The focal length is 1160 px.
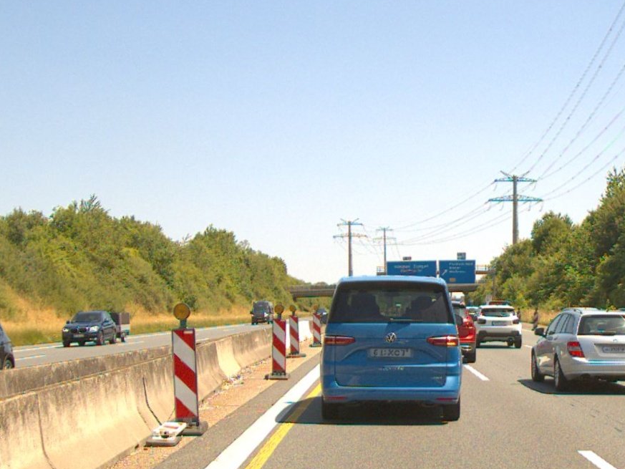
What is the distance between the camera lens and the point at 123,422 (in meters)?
12.3

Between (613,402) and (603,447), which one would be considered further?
(613,402)

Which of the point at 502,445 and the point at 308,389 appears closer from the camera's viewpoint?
the point at 502,445

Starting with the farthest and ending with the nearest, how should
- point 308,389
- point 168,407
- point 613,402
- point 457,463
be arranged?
point 308,389 → point 613,402 → point 168,407 → point 457,463

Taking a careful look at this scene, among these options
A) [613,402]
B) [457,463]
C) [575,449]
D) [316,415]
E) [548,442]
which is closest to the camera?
[457,463]

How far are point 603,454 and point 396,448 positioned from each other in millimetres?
2170

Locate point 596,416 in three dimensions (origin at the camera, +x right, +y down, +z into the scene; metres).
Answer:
(3.88, 2.38, 15.53)

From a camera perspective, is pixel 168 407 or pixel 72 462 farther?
pixel 168 407

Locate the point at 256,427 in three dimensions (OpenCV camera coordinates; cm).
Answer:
(-70, 231, 1450)

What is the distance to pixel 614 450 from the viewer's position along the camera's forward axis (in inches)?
471

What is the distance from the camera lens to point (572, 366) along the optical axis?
1971 centimetres

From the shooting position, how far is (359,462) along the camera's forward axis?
1125 cm

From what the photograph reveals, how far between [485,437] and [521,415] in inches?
112

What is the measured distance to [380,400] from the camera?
1461cm

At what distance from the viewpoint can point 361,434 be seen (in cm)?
1344

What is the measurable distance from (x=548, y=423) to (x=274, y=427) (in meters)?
3.57

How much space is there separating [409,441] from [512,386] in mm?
9143

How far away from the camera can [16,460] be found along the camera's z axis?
856cm

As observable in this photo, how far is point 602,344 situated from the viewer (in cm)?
1966

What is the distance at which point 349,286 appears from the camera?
14.9 meters

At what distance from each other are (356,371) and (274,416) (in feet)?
5.72

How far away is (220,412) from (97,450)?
19.7 feet

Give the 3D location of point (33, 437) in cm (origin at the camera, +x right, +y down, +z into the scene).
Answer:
(-214, 149, 904)
